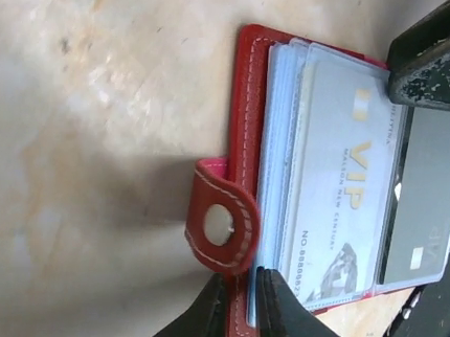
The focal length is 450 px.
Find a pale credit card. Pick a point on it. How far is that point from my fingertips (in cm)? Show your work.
Where the fingertips would meet: pixel (247, 280), depth ≈ 14.9 cm
Pale credit card: pixel (345, 149), depth ≈ 16.7 cm
Ahead = object depth − fingertip depth = 16.7 − 14.9 = 1.8 cm
Right of the fingertips ≈ 3.6 cm
Down from the fingertips ≈ -4.6 cm
Total distance = √(ahead² + right² + down²) = √(1.8² + 3.6² + (-4.6)²) = 6.1 cm
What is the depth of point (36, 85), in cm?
10.7
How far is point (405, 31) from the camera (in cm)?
17.9
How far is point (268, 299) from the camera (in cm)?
12.2
